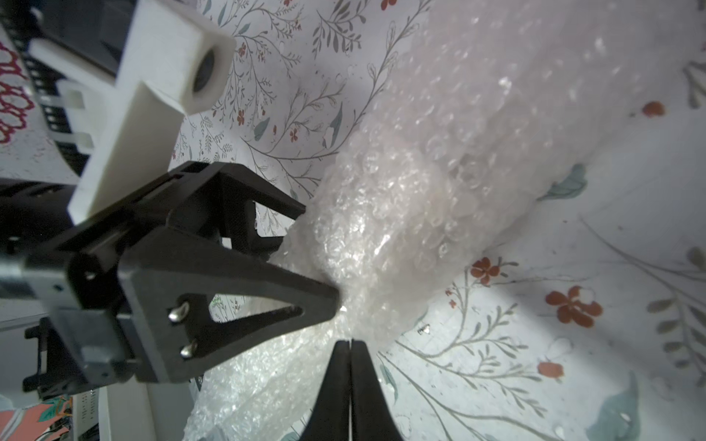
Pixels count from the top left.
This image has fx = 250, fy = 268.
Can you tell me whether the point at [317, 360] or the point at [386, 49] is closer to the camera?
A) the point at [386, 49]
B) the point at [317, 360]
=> B) the point at [317, 360]
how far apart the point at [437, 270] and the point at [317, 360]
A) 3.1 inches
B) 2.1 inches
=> A) 3.1 inches
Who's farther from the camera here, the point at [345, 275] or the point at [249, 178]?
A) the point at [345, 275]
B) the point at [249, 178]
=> B) the point at [249, 178]
